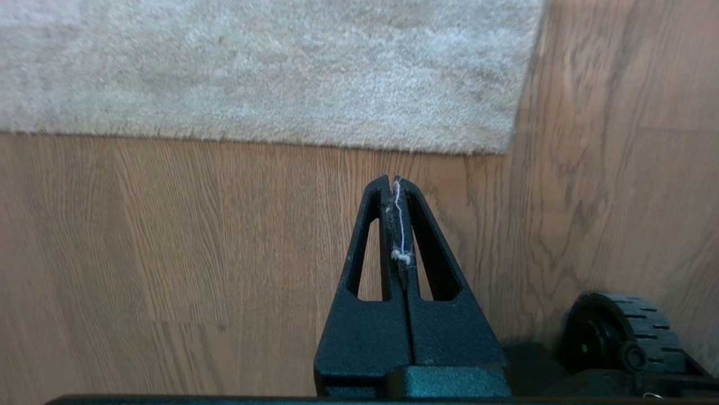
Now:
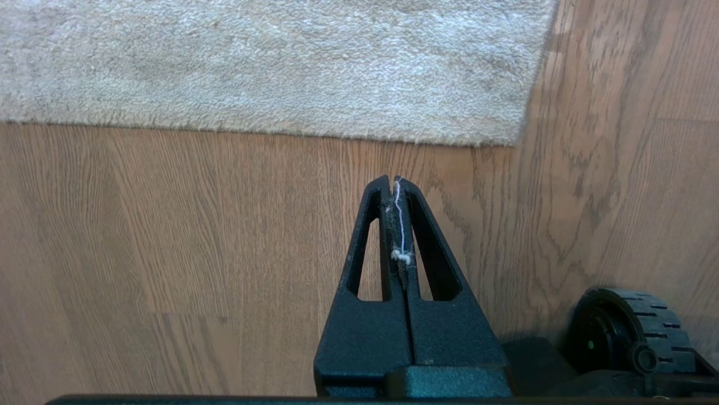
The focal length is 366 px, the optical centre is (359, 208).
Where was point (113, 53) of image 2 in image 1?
[122, 67]
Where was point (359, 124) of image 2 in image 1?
[357, 134]
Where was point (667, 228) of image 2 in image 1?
[654, 233]
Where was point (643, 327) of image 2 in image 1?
[633, 328]
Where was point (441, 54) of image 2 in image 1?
[434, 68]
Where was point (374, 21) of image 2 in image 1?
[370, 37]
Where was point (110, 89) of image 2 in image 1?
[118, 101]
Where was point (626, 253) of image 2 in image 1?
[616, 258]
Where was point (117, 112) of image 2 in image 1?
[124, 123]
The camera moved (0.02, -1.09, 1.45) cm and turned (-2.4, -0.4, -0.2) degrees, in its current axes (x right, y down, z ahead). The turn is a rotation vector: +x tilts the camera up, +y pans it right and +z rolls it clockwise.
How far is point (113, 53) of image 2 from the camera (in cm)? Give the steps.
In image 1: (122, 67)
Lens distortion: small
Without the rotation = (122, 67) rotated by (2.4, 0.4, 0.2) degrees = (122, 49)
Parallax in x = 122 - 113 = 9 px, too small to triangulate
Depth by eye ≈ 39.2 cm
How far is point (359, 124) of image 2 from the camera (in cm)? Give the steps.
In image 1: (357, 134)
Lens distortion: small
Without the rotation = (357, 134) rotated by (2.4, 0.4, 0.2) degrees = (360, 118)
Parallax in y = 118 - 124 = -6 px, too small to triangulate
Depth by eye ≈ 40.5 cm
